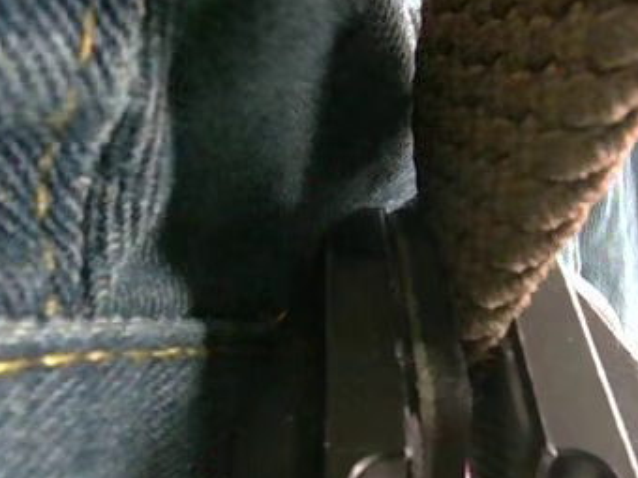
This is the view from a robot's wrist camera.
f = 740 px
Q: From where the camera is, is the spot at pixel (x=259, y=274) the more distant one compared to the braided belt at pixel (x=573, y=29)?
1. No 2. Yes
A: 2
